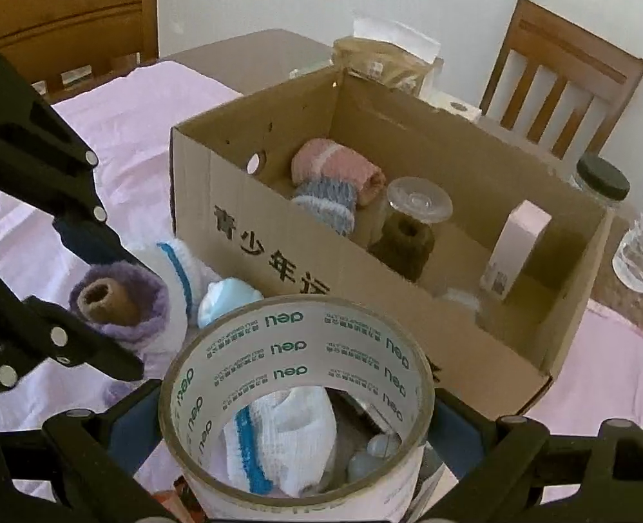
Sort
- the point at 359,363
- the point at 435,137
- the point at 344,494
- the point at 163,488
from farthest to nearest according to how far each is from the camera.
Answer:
the point at 435,137 > the point at 163,488 > the point at 359,363 > the point at 344,494

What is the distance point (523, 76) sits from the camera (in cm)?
116.9

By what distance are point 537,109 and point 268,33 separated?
80.1 cm

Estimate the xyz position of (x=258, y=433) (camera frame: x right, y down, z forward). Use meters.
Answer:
(-0.035, 0.096, 0.256)

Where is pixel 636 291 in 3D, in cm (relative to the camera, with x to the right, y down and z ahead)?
(36.5, 3.0, 46.7)

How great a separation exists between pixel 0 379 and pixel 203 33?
2.022 metres

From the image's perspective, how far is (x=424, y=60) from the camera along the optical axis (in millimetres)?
589

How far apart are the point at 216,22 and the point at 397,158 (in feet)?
5.379

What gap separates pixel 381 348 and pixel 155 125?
0.443 metres

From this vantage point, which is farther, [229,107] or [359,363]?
[229,107]

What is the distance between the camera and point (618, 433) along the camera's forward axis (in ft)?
0.263

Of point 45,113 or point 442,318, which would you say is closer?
point 45,113

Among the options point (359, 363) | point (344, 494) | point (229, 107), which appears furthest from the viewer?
point (229, 107)

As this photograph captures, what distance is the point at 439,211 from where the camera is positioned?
32.7 centimetres

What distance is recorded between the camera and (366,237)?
43.1 centimetres

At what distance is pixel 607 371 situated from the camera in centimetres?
37.1

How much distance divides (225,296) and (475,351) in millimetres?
156

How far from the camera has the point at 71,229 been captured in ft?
0.594

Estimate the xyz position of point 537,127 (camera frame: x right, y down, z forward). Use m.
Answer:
(0.602, -0.375, 1.203)

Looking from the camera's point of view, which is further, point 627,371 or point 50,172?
point 627,371

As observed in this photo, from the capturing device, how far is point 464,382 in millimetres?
258

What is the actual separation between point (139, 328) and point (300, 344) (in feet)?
0.215

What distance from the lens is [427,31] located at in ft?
4.291
